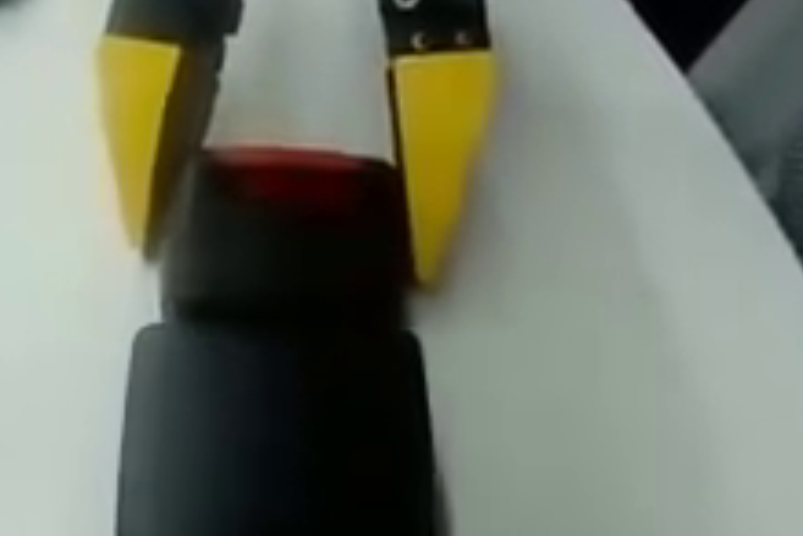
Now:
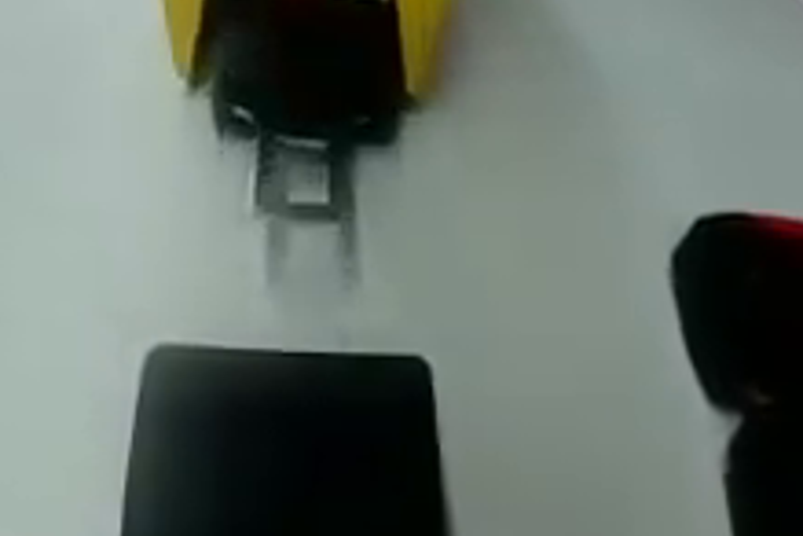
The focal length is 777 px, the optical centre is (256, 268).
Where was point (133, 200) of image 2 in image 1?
out of view
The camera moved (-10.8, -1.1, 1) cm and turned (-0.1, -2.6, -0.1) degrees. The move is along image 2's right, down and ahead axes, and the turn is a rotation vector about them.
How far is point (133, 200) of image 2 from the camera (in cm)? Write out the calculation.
Match in image 1: out of view, so can't triangulate
Depth ≈ 20.1 cm
